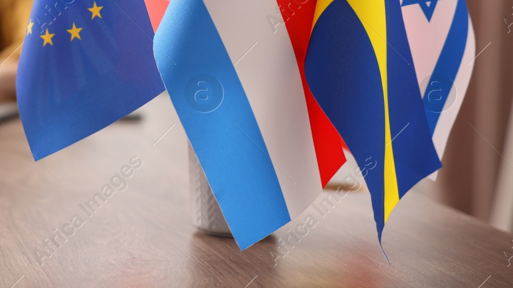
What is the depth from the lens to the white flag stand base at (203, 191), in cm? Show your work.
Edge pixels: (187, 142), (230, 236)
Physical span across the line of sight ≈ 8.3 cm
Apparent span = √((230 - 187)² + (236 - 142)²) = 103 px
Focal length ≈ 2040 px
Depth = focal length × physical span / apparent span = 2040 × 8.3 / 103 = 164.4 cm
